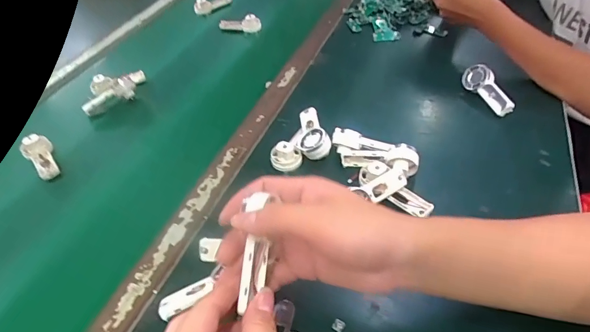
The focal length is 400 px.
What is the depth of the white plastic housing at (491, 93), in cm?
60.0
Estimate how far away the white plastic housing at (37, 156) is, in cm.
57.0
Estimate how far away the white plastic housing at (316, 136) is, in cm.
54.4
